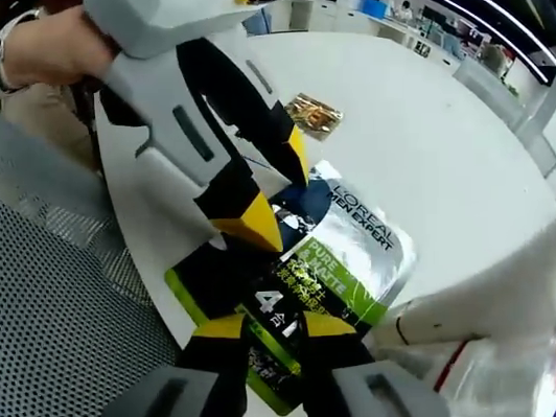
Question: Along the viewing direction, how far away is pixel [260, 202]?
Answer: Depth: 10.9 cm.

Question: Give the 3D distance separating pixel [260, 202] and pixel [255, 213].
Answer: It's about 0.7 cm.

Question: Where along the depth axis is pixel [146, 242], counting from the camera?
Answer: 13.8 cm or so.

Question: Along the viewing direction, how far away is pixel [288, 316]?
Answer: Around 12.0 cm.

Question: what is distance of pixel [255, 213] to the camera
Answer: 10.7 cm.

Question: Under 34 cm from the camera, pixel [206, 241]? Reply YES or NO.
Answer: YES

